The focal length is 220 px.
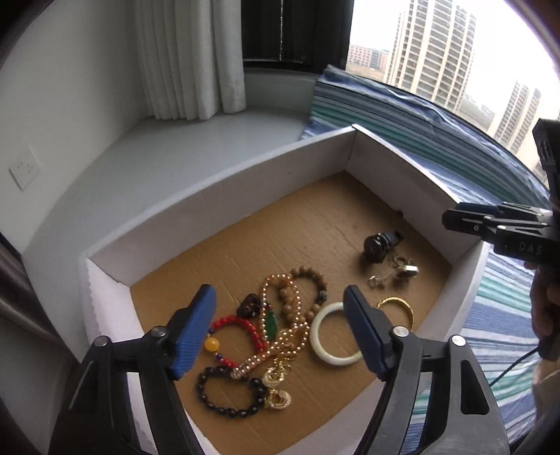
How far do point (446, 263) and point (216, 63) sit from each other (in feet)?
2.376

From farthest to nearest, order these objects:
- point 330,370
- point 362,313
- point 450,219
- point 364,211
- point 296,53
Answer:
1. point 296,53
2. point 364,211
3. point 330,370
4. point 450,219
5. point 362,313

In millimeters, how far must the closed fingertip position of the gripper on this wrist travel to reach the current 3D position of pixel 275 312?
130

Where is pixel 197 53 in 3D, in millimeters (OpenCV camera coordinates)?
(-212, -469, 397)

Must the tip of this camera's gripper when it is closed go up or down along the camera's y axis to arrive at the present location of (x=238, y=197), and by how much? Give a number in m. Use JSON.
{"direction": "up", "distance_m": 0.081}

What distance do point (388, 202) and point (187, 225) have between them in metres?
0.338

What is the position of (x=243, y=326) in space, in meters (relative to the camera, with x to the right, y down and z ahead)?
(-0.041, 0.111, 0.235)

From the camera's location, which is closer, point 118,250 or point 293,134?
point 118,250

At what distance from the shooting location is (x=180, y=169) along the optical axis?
1.379ft

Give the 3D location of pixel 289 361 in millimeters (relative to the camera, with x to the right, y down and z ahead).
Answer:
(13, 146, 212)

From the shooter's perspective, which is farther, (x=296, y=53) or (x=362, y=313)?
(x=296, y=53)

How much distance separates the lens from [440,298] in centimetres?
24.1

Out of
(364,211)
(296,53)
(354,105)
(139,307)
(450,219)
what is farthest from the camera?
(296,53)

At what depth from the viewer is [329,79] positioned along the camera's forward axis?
49.4 cm

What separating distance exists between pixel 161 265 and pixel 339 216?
11.19 inches

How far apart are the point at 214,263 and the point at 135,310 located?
0.444 ft

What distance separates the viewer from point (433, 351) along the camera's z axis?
0.060m

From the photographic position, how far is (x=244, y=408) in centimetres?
17.5

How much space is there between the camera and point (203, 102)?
0.520 m

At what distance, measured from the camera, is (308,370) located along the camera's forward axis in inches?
8.11

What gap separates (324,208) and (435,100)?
638 mm

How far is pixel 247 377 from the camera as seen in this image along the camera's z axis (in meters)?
0.198

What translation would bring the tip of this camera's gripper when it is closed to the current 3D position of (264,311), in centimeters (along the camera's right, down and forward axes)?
(-1.7, 5.8, 11.0)

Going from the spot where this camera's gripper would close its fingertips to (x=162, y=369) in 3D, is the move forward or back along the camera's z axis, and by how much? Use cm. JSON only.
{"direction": "back", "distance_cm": 7.7}

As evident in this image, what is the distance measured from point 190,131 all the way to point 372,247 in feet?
1.793

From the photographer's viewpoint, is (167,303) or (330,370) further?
(167,303)

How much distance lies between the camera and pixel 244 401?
0.181 m
